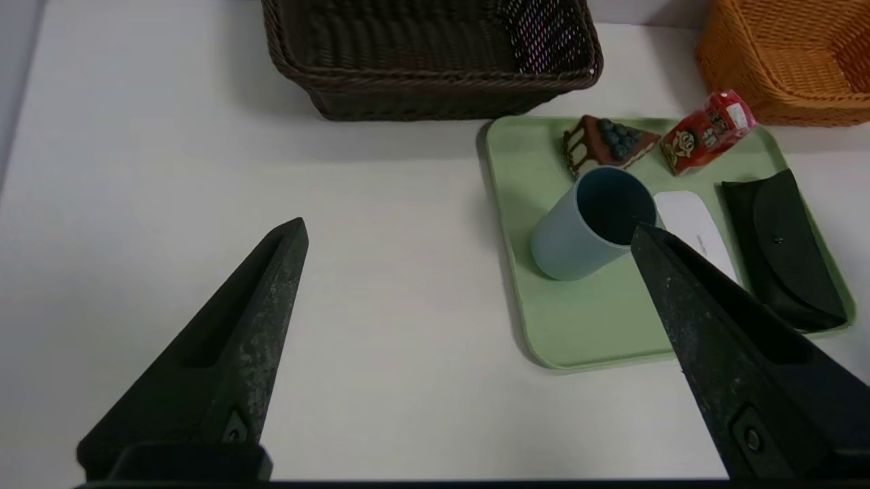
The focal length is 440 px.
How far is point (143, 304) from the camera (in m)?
0.350
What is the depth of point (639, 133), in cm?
44.8
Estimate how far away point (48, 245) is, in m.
0.354
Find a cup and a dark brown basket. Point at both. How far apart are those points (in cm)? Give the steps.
Cup: at (581, 235), depth ≈ 33.5 cm
Dark brown basket: at (493, 55), depth ≈ 50.7 cm
Offset across the image ≈ 21.8 cm
Depth offset = 50.7 - 33.5 = 17.2 cm
Distance = sqrt(offset across the image^2 + depth offset^2) = sqrt(21.8^2 + 17.2^2) = 27.8 cm
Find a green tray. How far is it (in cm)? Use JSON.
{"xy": [593, 328], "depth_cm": 41.0}
